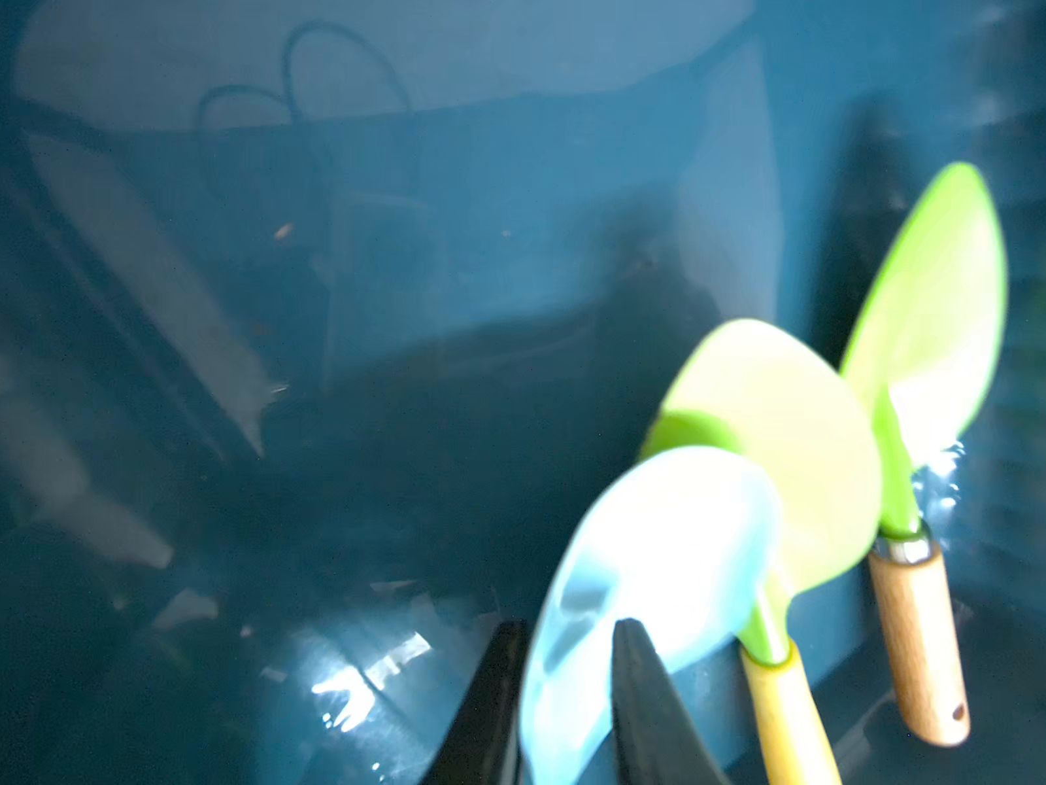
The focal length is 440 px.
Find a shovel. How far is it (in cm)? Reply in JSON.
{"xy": [924, 345], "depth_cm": 13.3}
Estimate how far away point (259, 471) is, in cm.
8.2
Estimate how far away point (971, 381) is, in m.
0.15
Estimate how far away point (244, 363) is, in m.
0.07
